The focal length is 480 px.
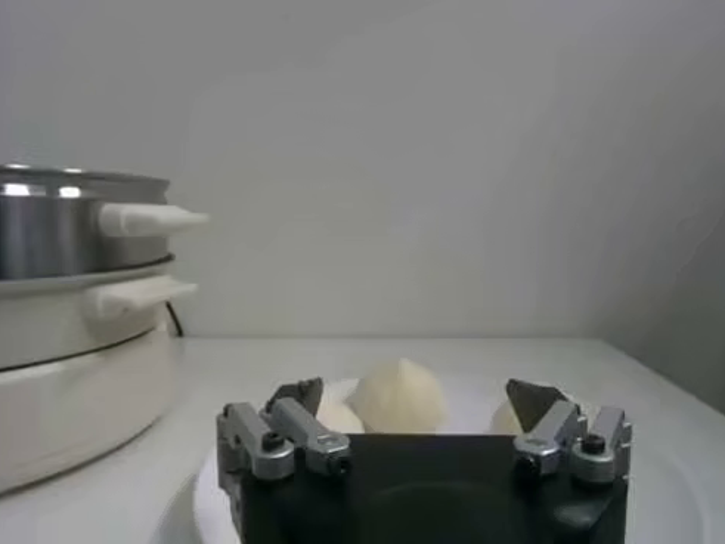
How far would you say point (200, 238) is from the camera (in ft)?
2.34

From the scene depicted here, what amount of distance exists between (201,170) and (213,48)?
166mm

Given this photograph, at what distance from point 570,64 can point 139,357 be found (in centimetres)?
65.9

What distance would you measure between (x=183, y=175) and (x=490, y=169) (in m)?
0.44

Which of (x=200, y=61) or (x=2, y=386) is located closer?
(x=2, y=386)

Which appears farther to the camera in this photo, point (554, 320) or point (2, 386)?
point (554, 320)

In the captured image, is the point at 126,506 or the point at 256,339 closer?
the point at 126,506

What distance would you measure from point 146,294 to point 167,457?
13.4 cm

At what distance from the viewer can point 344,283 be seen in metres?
0.72

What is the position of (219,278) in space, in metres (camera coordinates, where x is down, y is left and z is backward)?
(0.010, 0.209, -0.723)

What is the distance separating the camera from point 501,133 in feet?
2.26

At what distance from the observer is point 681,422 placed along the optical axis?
44.6cm

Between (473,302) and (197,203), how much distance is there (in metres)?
0.43

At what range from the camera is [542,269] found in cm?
72.2

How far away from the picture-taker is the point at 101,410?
0.37 metres

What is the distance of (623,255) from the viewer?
0.72 m

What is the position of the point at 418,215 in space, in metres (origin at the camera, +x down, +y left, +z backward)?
(-0.083, -0.083, -0.708)

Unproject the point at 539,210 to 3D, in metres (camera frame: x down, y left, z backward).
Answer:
(-0.092, -0.265, -0.707)

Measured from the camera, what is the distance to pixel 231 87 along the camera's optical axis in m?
0.68

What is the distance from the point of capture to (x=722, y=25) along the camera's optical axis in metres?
0.66

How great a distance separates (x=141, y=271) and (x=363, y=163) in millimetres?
386
